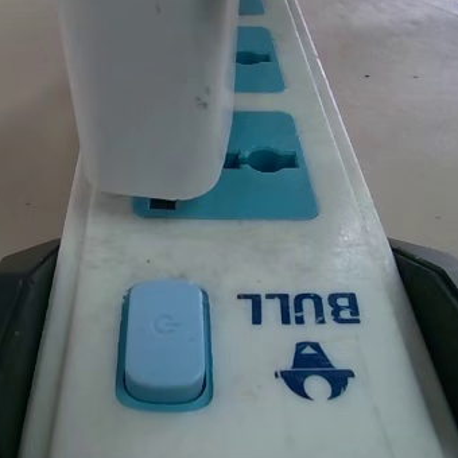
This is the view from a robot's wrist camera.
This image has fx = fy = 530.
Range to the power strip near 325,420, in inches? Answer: 2.7 in
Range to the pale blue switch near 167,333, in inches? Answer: 2.9 in
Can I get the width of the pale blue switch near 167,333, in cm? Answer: 1.1 cm
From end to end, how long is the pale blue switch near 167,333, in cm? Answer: 1.8 cm
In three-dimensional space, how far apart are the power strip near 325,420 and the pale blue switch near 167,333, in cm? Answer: 2.4 cm
